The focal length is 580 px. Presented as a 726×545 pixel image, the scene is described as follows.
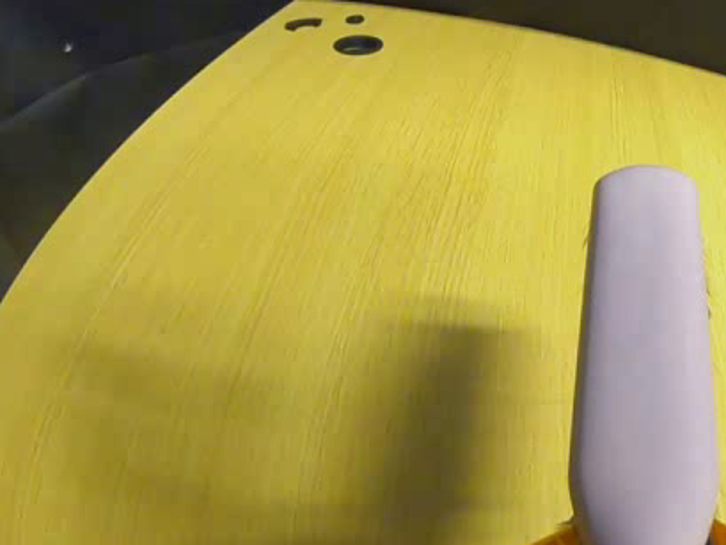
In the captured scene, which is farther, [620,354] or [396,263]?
[396,263]

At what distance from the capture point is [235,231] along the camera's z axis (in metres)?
0.379

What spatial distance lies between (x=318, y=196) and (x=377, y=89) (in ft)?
0.550

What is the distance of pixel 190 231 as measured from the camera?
38.1 cm

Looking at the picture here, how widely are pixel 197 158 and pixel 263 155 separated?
56 mm

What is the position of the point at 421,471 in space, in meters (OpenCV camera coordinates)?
(0.021, 0.106, 0.258)

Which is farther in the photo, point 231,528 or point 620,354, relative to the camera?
point 231,528

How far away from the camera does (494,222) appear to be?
0.376 metres

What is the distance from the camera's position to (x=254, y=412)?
28.7cm

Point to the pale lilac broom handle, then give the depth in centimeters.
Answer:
(645, 370), 10.9 centimeters

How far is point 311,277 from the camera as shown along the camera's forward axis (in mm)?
349

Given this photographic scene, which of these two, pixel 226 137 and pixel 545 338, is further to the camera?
pixel 226 137

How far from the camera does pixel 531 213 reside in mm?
381

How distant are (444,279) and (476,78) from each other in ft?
0.934

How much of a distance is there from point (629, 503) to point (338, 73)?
513 millimetres

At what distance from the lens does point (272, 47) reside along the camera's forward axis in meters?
0.577

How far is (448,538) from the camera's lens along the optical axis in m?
0.233

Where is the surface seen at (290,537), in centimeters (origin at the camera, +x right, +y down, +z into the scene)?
(-4.7, 13.2, 24.0)

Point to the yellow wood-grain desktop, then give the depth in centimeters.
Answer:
[267, 334], 32.1 centimeters
